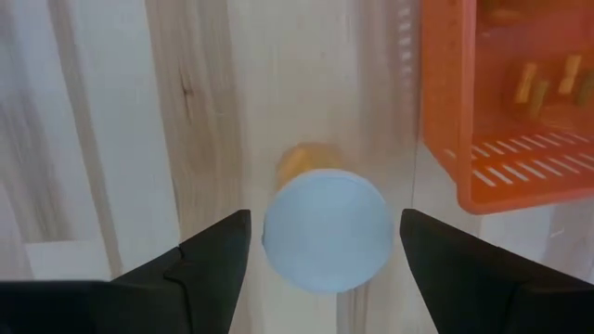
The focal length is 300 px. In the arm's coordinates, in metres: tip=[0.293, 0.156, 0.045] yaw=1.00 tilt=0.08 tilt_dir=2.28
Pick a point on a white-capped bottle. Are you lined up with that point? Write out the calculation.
White-capped bottle: at (324, 227)
Where the gripper would land: (327, 219)
Gap right in the picture ≈ -0.002 m
Gap up in the picture ≈ 0.002 m
Picture right, in the arm's axes = (cos(yaw), sin(yaw)) = (cos(1.00), sin(1.00)) = (0.540, 0.841)
Picture up, in the arm's axes = (-sin(yaw), cos(yaw)) = (-0.841, 0.540)
Move = gap right × picture right + gap up × picture up = -0.002 × (0.540, 0.841) + 0.002 × (-0.841, 0.540) = (-0.003, -0.001) m
Target = tip + move = (0.293, 0.156) + (-0.003, -0.001) = (0.290, 0.155) m
Distance to move = √((-0.003)² + (-0.001)²) = 0.003 m
Lined up (within 0.02 m)? 0.003 < 0.02, so yes
